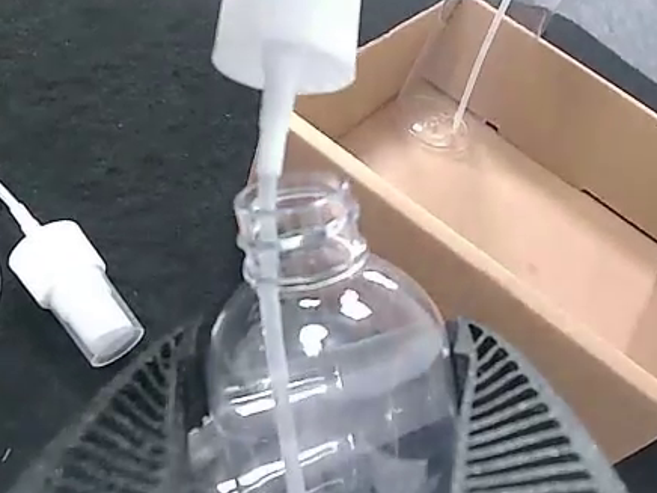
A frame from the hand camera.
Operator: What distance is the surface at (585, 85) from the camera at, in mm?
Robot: approximately 290 millimetres
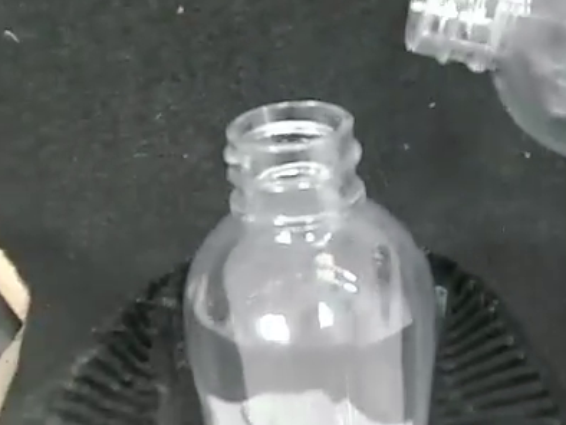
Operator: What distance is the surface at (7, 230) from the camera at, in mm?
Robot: approximately 156 millimetres
